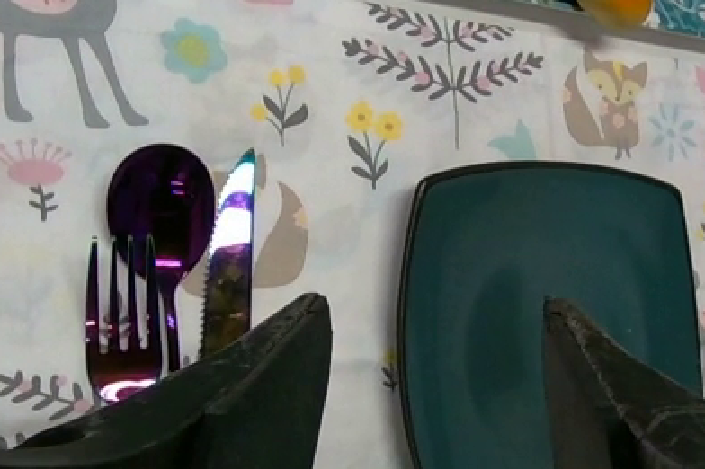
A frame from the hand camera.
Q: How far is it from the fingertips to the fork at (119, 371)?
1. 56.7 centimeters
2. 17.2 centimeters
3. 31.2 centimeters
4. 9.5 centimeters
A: 2
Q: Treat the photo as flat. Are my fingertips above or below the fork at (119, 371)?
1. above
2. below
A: 1
